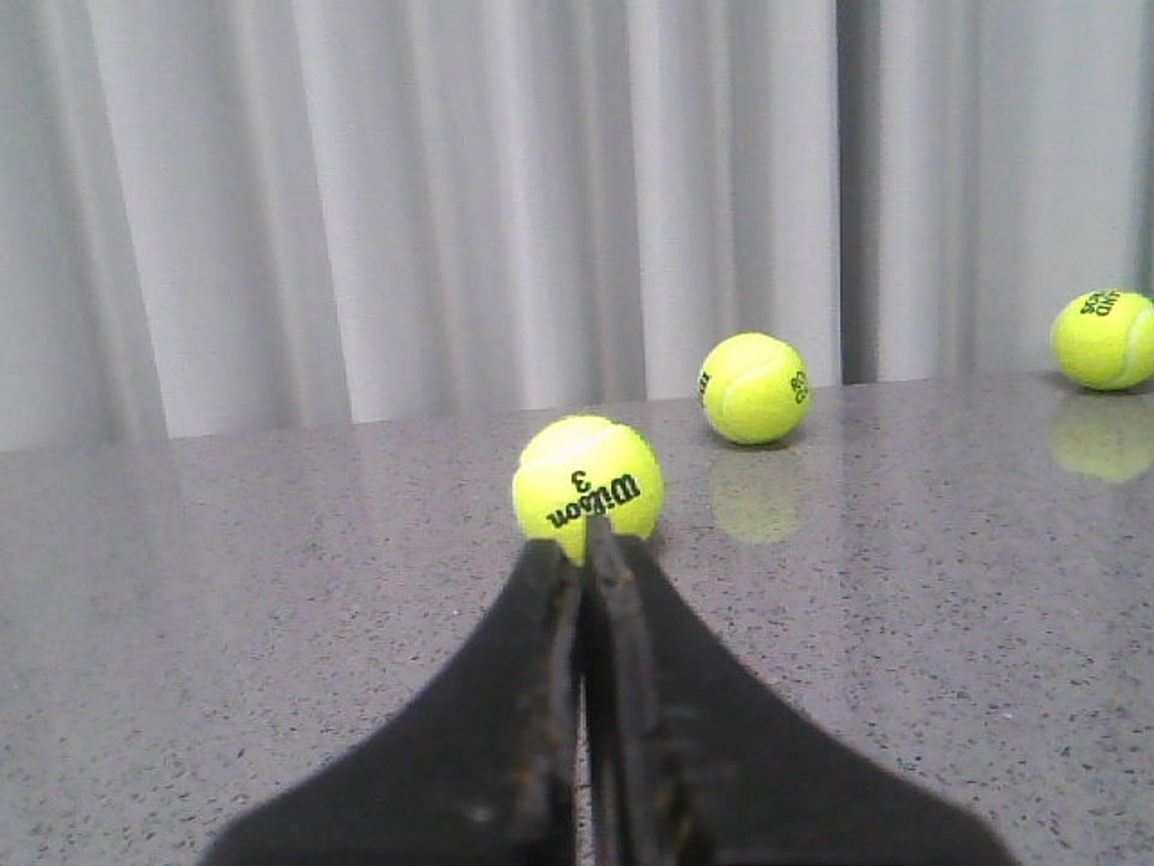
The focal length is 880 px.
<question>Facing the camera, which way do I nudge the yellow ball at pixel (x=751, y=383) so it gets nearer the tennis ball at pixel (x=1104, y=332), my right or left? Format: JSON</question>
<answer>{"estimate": "left"}</answer>
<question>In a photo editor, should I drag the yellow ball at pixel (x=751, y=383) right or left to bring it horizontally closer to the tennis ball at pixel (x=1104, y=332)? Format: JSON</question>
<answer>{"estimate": "right"}</answer>
